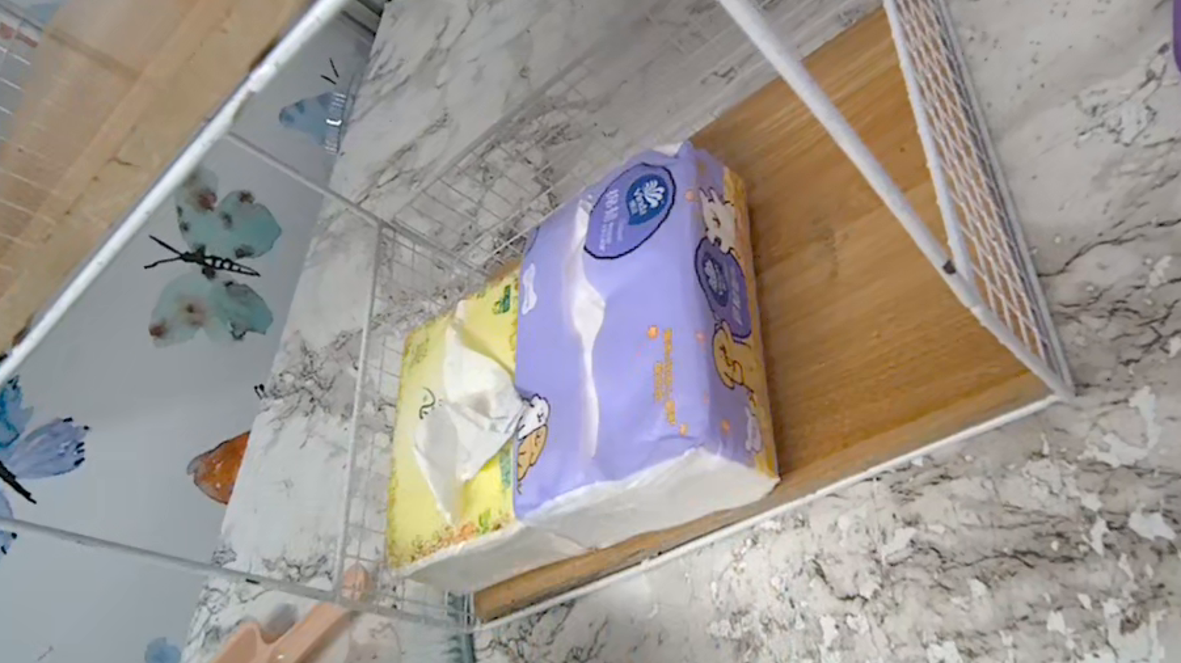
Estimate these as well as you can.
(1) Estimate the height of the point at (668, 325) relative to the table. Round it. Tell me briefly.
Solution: Its height is 0.07 m.
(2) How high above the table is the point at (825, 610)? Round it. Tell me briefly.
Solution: Its height is 0.00 m.
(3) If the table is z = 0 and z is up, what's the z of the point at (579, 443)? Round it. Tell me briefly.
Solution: Its height is 0.08 m.
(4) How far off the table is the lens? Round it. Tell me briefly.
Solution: It's 0.29 m up.
